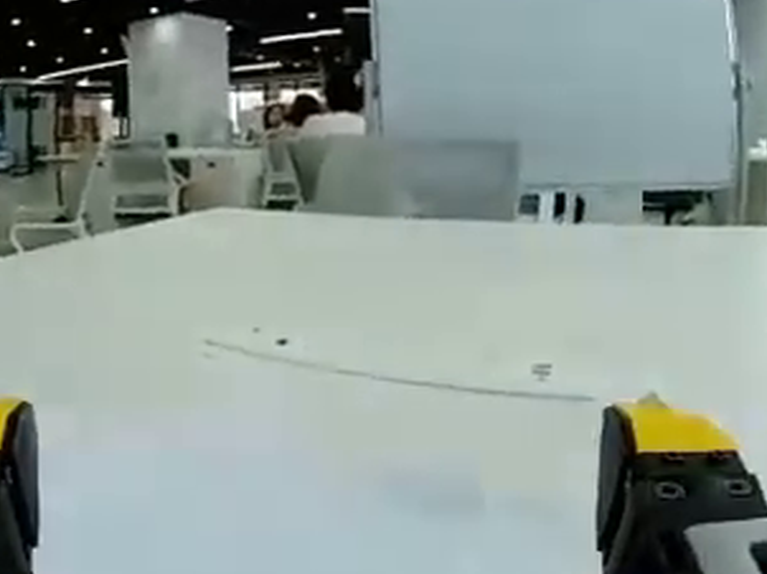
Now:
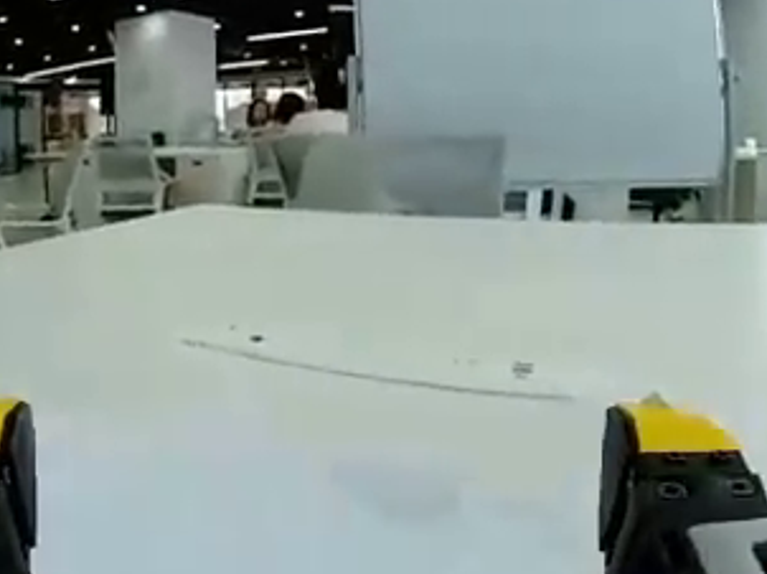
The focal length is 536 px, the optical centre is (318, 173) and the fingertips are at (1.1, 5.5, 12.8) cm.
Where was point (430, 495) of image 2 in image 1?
[440, 496]
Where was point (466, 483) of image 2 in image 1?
[477, 485]
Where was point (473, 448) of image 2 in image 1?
[494, 447]
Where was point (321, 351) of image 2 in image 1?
[342, 353]
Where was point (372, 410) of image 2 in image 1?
[394, 410]
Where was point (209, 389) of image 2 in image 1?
[222, 391]
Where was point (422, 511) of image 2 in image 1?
[432, 512]
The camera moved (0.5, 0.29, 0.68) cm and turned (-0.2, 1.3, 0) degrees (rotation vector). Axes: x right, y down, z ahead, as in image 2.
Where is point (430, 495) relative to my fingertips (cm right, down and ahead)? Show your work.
Match in image 1: (440, 496)
Lens distortion: too large to triangulate
Depth ≈ 20.7 cm
Right of the camera ≈ 5.1 cm
Down from the camera ≈ 14.6 cm
From the fingertips = (right, down, depth) - fingertips = (5.1, 14.6, 20.7) - (1.1, 5.5, 12.8) = (4.0, 9.1, 7.9) cm
Would closing now pinch that exact spot? no
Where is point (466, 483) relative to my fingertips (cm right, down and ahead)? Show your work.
Match in image 1: (477, 485)
Lens distortion: too large to triangulate
Depth ≈ 21.2 cm
Right of the camera ≈ 6.9 cm
Down from the camera ≈ 14.5 cm
From the fingertips = (right, down, depth) - fingertips = (6.9, 14.5, 21.2) - (1.1, 5.5, 12.8) = (5.8, 9.0, 8.4) cm
Would closing now pinch that exact spot? no
